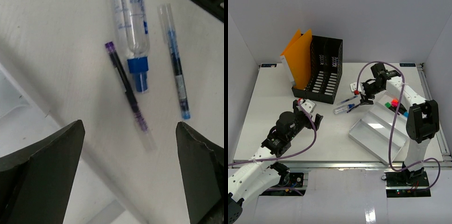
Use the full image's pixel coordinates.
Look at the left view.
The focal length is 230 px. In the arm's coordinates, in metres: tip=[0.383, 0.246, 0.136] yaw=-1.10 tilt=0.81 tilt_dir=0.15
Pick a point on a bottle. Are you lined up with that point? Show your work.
Bottle: pixel (130, 15)
Spot straight below the gripper: (101, 103)
Gap right in the picture ≈ 0.026 m
Gap up in the picture ≈ 0.096 m
Picture right, in the arm's axes = (cos(yaw), sin(yaw)) = (cos(-1.10), sin(-1.10)) = (0.454, -0.891)
Picture up, in the arm's axes = (-sin(yaw), cos(yaw)) = (0.891, 0.454)
Move = gap right · picture right + gap up · picture up = 0.026 · (0.454, -0.891) + 0.096 · (0.891, 0.454) = (0.097, 0.020) m
Target = tip + move = (0.383, 0.246) + (0.097, 0.020) = (0.480, 0.266) m
Length of the move = √(0.097² + 0.020²) = 0.099 m
Lined up (within 0.02 m)? 0.099 ≥ 0.02, so no
